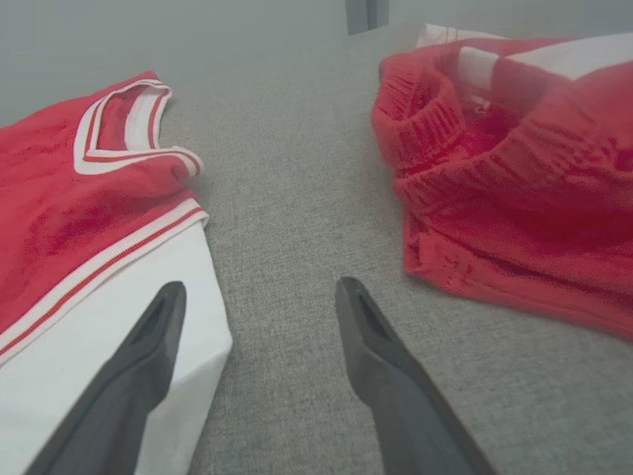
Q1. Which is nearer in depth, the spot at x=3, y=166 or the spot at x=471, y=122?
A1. the spot at x=471, y=122

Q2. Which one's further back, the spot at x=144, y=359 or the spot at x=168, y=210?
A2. the spot at x=168, y=210

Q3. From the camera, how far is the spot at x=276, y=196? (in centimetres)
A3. 19 centimetres

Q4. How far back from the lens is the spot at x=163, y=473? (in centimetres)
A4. 11 centimetres

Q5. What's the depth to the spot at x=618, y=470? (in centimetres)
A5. 10 centimetres

